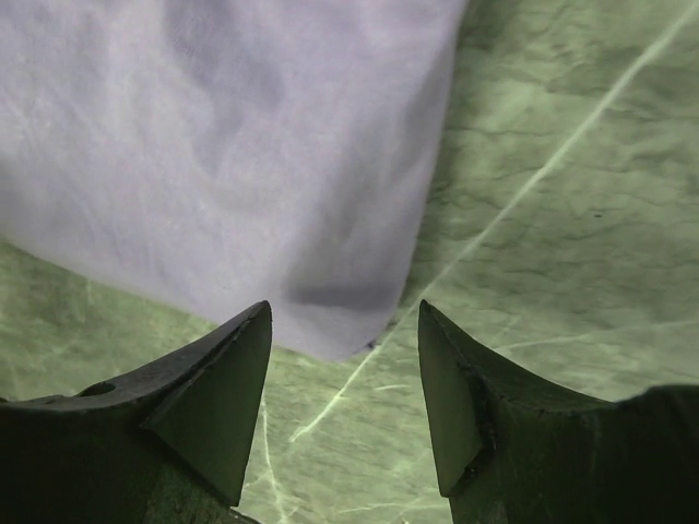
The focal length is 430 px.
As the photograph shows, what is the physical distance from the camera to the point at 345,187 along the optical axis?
5.45 inches

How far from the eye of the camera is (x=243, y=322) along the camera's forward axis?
0.122 meters

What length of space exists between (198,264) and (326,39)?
3.95 inches

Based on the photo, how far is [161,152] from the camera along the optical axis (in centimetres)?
15.9

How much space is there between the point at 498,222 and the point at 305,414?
0.497 ft

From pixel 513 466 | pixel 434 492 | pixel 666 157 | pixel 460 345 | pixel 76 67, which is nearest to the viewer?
pixel 513 466

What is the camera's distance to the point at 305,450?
251 mm

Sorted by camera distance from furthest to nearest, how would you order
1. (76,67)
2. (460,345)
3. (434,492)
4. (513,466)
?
(434,492), (76,67), (460,345), (513,466)

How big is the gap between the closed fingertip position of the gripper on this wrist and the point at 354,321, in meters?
0.019

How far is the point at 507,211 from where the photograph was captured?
15.1 centimetres

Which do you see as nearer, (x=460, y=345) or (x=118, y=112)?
(x=460, y=345)

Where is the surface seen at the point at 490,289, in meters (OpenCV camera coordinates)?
(0.051, 0.012, 0.166)

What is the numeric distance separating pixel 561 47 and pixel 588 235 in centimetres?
6.1

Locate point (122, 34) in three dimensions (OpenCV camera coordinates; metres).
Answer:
(-0.082, -0.079, 0.148)

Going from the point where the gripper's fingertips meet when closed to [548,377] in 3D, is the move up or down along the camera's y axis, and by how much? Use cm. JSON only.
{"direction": "down", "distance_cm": 3.0}

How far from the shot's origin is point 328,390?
22.2 cm

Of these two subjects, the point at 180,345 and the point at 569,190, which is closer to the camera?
the point at 569,190

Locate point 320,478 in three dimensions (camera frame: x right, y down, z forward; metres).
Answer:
(-0.023, 0.133, 0.259)

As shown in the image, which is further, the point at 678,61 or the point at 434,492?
the point at 434,492

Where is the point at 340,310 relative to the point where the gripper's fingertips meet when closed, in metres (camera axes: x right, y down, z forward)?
(-0.002, 0.001, 0.015)

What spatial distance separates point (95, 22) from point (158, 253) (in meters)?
0.088

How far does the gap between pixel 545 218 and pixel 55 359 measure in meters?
0.332

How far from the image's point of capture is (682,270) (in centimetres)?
14.0

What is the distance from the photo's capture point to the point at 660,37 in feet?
0.381

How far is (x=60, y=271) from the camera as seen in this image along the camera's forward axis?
0.833 ft

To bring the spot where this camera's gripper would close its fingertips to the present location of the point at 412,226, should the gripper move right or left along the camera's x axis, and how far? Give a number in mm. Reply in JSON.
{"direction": "right", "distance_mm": 24}

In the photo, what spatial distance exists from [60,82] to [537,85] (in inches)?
6.79
